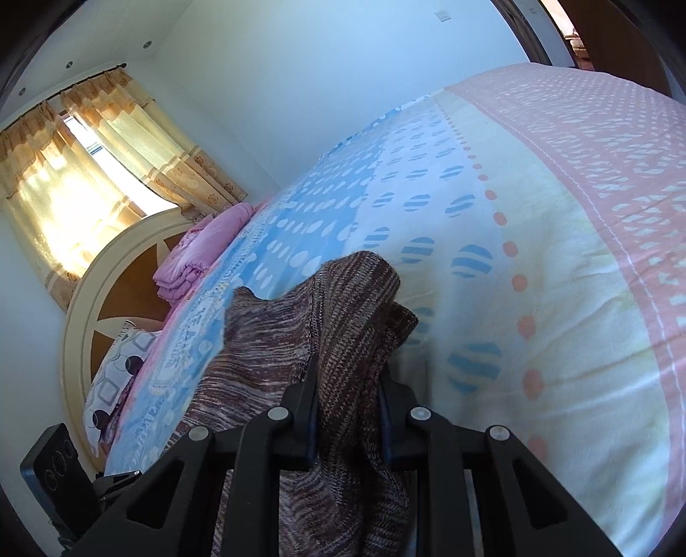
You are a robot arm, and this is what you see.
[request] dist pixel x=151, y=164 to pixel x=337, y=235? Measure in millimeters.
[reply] 1670 millimeters
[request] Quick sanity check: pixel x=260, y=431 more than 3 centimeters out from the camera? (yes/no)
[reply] yes
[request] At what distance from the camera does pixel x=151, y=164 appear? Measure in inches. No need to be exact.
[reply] 46 inches
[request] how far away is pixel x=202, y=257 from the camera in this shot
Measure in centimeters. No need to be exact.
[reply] 102 centimeters
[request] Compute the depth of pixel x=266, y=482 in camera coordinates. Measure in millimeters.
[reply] 50 millimeters
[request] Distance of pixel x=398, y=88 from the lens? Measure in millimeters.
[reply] 1455 millimeters
